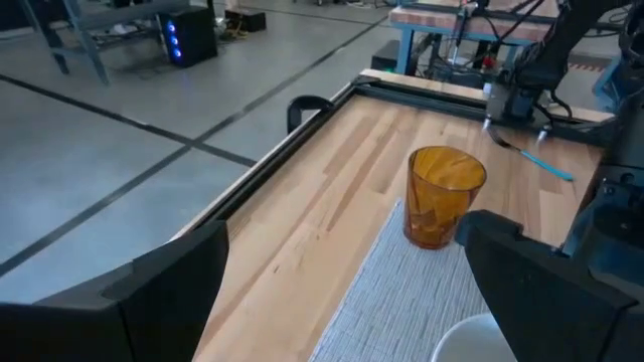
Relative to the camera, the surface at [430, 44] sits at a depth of 262 cm.
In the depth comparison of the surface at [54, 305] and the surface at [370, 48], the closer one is the surface at [54, 305].
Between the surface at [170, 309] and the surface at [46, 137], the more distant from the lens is the surface at [46, 137].
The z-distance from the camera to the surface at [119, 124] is 248 cm.
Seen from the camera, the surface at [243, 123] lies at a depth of 254 cm.
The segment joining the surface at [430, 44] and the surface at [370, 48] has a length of 153 cm.
